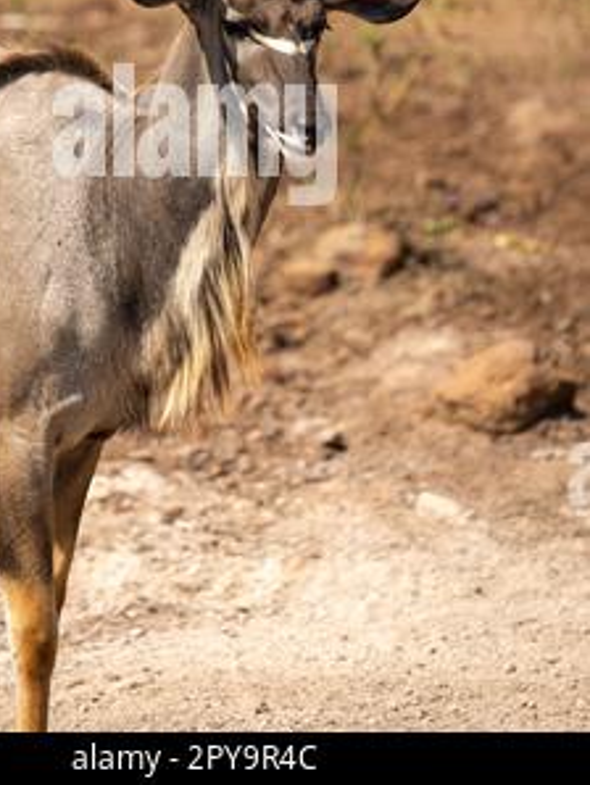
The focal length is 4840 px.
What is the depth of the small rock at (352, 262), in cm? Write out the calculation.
Opposite edges: (281, 273), (408, 245)
Actual size ≈ 31.5 cm
Apparent size = sqrt((408 - 281)^2 + (273 - 245)^2) = 130 px
Distance = focal length * actual size / apparent size = 4840 * 31.5 / 130 = 1172.8 cm
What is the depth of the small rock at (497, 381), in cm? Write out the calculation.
Opposite edges: (435, 389), (577, 389)
Actual size ≈ 31.1 cm
Apparent size = 577 - 435 = 142 px
Distance = focal length * actual size / apparent size = 4840 * 31.1 / 142 = 1060.0 cm
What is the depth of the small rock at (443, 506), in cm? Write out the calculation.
Opposite edges: (414, 501), (471, 516)
Actual size ≈ 12.2 cm
Apparent size = sqrt((471 - 414)^2 + (516 - 501)^2) = 59 px
Distance = focal length * actual size / apparent size = 4840 * 12.2 / 59 = 1000.8 cm
